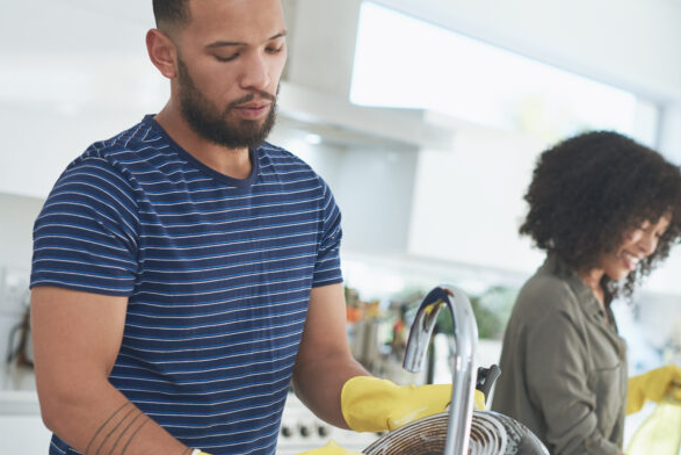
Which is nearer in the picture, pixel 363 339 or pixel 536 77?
pixel 363 339

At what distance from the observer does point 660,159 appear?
215 centimetres

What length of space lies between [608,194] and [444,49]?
2840mm

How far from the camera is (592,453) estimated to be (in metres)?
1.88

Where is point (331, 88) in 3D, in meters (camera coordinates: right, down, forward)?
(-0.03, -0.46, 3.64)

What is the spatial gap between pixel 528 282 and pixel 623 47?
151 inches

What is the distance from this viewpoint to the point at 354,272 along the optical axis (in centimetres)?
440

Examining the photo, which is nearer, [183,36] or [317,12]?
[183,36]

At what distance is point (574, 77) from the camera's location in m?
5.59

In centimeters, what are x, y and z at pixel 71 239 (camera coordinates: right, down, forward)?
(-30, 1, 121)

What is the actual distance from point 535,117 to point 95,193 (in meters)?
4.34

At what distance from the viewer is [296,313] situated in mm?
1453

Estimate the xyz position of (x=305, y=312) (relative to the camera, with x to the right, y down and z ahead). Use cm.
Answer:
(-5, 12, 148)

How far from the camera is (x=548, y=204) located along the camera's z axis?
2198 millimetres

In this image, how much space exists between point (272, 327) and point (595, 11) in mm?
4379

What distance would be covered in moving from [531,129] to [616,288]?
3194 millimetres

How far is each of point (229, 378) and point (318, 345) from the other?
0.21 meters

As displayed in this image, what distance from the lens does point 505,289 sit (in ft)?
16.9

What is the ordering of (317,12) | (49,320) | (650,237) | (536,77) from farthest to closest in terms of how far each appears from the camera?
1. (536,77)
2. (317,12)
3. (650,237)
4. (49,320)

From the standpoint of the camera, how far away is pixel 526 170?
4531mm

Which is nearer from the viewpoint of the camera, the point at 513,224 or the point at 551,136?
the point at 513,224

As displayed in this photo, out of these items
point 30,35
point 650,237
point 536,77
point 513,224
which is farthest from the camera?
point 536,77

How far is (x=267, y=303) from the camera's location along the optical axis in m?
1.40
